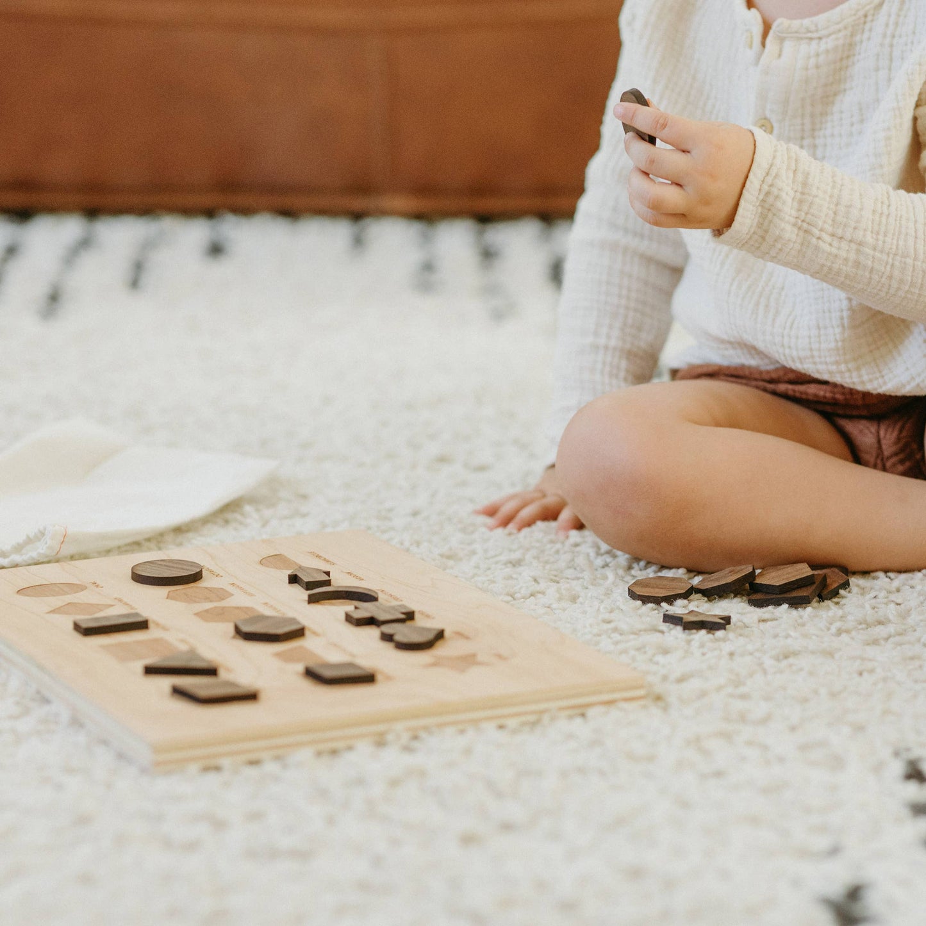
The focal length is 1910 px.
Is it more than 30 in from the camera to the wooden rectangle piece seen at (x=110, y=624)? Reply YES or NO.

YES

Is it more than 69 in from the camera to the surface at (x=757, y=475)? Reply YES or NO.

NO

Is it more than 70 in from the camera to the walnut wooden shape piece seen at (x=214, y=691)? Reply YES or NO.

NO

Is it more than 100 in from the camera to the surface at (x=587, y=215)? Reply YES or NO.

NO

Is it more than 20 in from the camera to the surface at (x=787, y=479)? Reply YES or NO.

YES

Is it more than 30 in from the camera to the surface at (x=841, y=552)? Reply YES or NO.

YES

